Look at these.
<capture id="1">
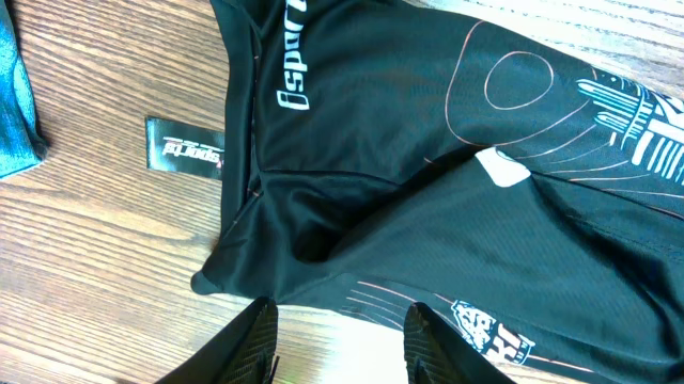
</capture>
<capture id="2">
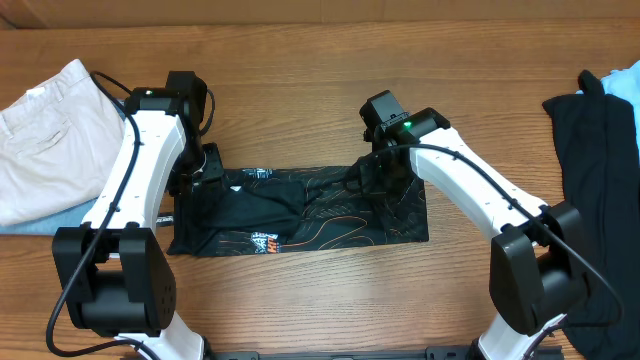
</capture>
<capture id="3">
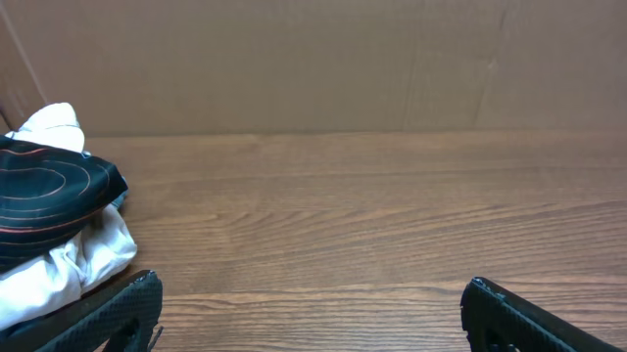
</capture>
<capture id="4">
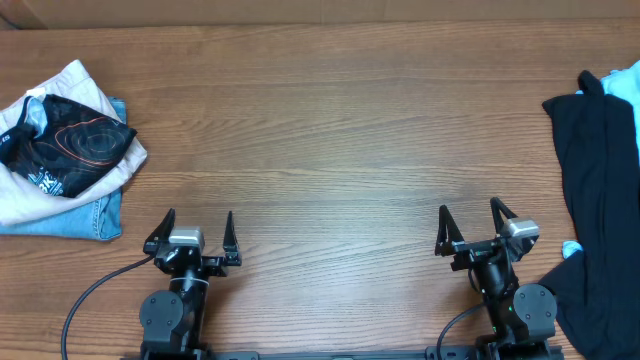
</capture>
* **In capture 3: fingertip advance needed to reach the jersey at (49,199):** 13.3 centimeters
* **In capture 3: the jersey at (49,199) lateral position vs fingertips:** 19.9 centimeters to the left
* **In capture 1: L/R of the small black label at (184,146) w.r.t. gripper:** Left
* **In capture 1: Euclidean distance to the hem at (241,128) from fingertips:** 11.6 centimeters
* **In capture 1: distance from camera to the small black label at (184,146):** 19.1 centimeters
